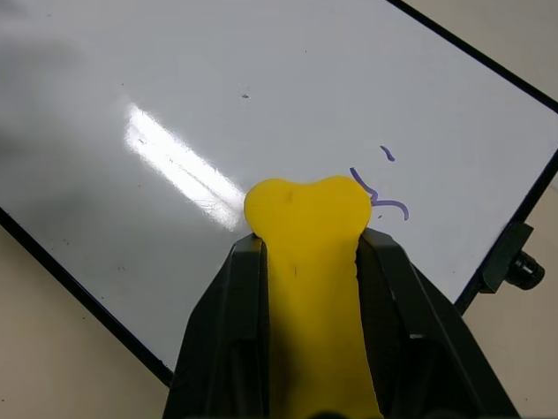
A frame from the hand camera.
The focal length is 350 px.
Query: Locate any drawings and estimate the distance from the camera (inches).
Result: (387, 201), 5.0 inches
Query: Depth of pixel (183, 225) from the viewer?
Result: roughly 4.6 inches
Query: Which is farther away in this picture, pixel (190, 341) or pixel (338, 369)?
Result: pixel (338, 369)
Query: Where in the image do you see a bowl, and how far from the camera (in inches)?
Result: I can't see the bowl here.
